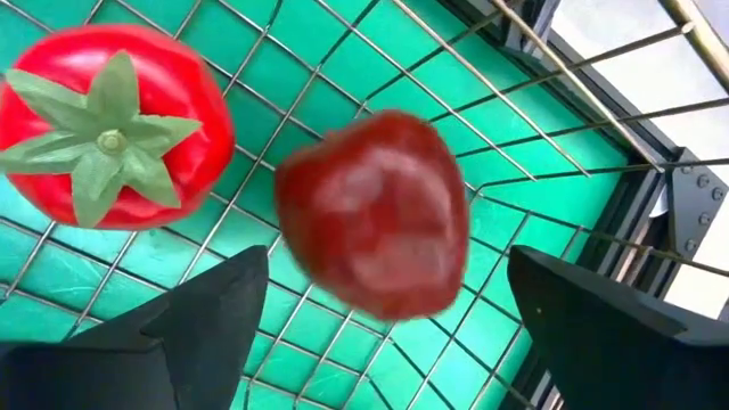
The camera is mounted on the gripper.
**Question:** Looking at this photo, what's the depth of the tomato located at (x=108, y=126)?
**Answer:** 10.2 centimetres from the camera.

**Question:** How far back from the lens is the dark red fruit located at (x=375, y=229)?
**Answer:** Around 13.0 centimetres.

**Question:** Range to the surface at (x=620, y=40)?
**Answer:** Somewhere near 22.9 centimetres.

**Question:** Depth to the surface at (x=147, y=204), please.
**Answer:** The depth is 12.0 centimetres.

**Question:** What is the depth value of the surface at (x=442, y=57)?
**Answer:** It's 19.9 centimetres away.

